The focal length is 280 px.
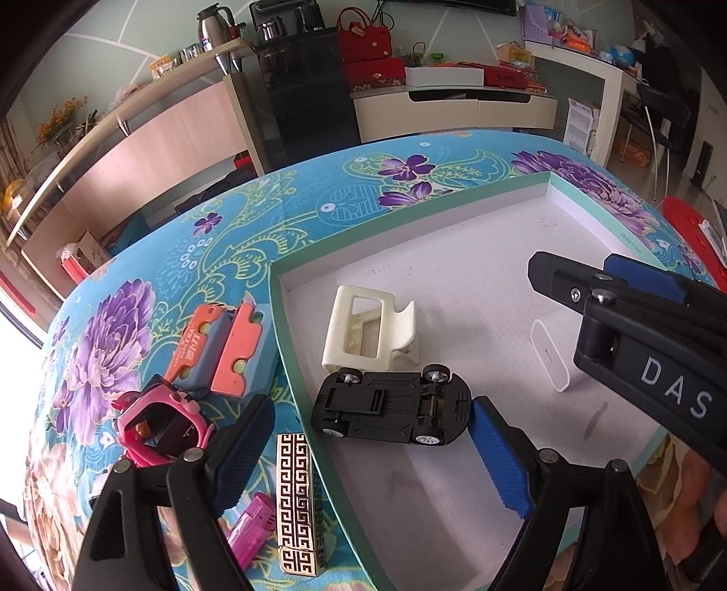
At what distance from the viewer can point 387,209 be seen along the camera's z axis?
250mm

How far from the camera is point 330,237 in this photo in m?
0.19

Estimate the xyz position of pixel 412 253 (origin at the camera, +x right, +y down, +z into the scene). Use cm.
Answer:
(3.4, -5.2, 21.1)

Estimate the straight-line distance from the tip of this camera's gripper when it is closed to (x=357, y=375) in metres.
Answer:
0.01

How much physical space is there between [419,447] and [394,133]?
1352mm

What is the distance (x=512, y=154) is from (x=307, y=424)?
38.6 centimetres

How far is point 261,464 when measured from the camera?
5.54 inches

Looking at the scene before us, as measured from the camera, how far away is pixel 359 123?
1013 mm

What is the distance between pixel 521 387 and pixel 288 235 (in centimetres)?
23.0

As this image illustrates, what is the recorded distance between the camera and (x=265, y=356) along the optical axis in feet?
0.55

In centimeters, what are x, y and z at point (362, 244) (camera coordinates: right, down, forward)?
(-0.5, -5.8, 20.7)

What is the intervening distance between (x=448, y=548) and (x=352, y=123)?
4.345 feet

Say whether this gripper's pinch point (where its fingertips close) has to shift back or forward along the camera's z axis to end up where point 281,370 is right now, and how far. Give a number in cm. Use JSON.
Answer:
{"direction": "forward", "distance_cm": 4.6}

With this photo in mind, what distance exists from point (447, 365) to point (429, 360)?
0.036ft

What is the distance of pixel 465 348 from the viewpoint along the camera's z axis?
0.16m

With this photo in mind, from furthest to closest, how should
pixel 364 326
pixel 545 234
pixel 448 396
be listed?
pixel 545 234
pixel 364 326
pixel 448 396

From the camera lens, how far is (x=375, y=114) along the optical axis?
99.6 centimetres

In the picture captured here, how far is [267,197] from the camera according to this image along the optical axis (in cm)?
29.0

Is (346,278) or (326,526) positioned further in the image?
(346,278)

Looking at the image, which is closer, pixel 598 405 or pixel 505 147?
pixel 598 405

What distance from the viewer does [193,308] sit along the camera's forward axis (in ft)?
0.72

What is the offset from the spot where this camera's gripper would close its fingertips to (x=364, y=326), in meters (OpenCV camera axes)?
(-0.002, -0.032, 0.021)

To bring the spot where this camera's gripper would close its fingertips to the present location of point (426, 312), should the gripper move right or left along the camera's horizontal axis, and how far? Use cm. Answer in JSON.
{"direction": "right", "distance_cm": 3.8}

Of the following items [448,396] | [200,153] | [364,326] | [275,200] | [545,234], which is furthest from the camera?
[200,153]

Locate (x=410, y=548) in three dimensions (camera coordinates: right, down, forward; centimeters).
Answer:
(2.1, 11.3, 10.4)

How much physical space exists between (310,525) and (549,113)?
80.73 inches

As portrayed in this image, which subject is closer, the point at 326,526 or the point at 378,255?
the point at 326,526
